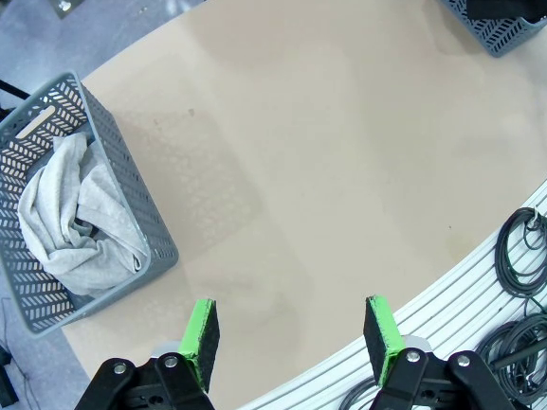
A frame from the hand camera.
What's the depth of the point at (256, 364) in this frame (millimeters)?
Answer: 446mm
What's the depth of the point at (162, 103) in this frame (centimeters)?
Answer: 50.5cm
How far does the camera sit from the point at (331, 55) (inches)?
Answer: 19.7in
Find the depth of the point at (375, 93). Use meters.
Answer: 0.488m
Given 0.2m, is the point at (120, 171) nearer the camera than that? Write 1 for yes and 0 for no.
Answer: 0
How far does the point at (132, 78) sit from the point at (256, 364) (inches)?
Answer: 19.3in
